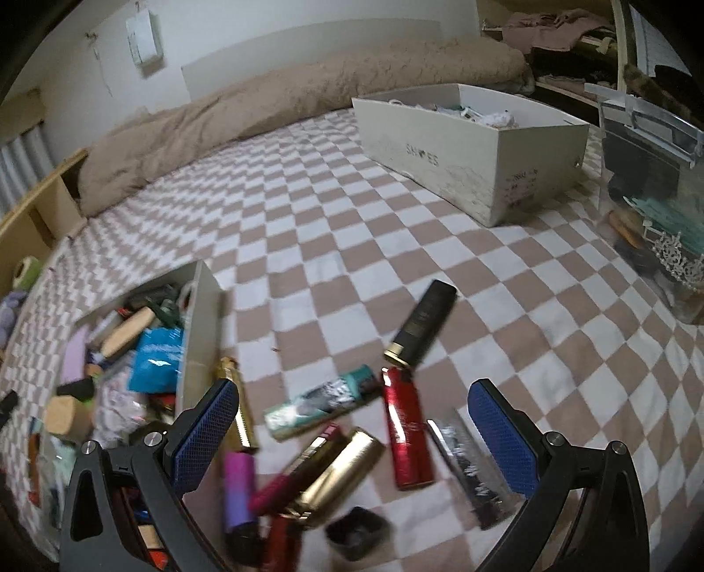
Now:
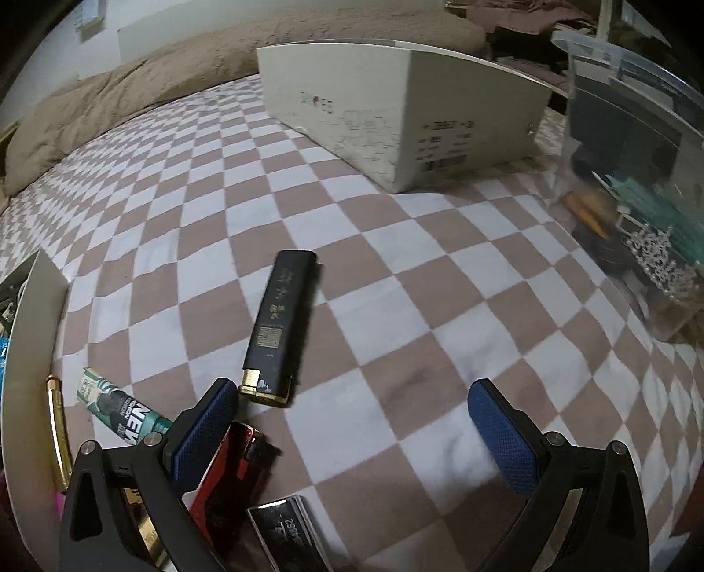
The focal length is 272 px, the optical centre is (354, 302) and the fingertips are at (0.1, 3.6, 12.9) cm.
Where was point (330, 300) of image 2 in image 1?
[468, 297]
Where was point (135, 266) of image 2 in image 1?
[307, 277]
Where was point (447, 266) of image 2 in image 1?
[531, 276]
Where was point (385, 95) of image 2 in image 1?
[481, 158]
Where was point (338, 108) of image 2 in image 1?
[442, 162]
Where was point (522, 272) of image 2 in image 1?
[576, 277]
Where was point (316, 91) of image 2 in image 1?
[421, 146]
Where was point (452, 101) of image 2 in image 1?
[523, 158]
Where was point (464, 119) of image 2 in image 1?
[531, 168]
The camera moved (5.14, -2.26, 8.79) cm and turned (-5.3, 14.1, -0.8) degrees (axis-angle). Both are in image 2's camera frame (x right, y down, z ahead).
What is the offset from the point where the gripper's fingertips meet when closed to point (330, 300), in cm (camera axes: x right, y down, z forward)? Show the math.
In image 1: (468, 297)
Lens distortion: too large to triangulate
Estimated depth ≈ 13.8 cm
Right of the camera = (x - centre x) * depth / focal length = (330 - 354) * 13.8 / 272 = -1.2 cm
Down from the camera = (y - centre y) * depth / focal length = (300 - 302) * 13.8 / 272 = -0.1 cm
Offset = (right, down, depth) - fingertips = (-1.2, -0.1, 13.8) - (0.1, 3.6, 12.9) = (-1.3, -3.7, 0.9) cm
Between the fingers? no
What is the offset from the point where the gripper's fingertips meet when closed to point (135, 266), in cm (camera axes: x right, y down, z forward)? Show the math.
In image 1: (307, 277)
Lens distortion: too large to triangulate
Estimated depth ≈ 14.8 cm
Right of the camera ≈ -15.9 cm
Down from the camera ≈ -2.6 cm
Offset = (right, down, depth) - fingertips = (-15.9, -2.6, 14.8) - (0.1, 3.6, 12.9) = (-16.0, -6.2, 1.9) cm
Between the fingers? no
